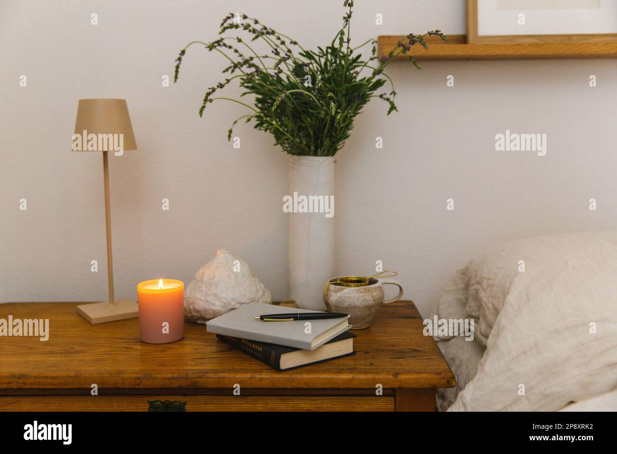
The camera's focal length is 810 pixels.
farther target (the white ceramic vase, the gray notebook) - The white ceramic vase
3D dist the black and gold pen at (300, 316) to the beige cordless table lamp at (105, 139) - 0.42 m
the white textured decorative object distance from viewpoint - 1.29 m
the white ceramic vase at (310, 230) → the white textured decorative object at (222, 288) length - 0.17 m
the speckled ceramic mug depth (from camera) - 1.23 m
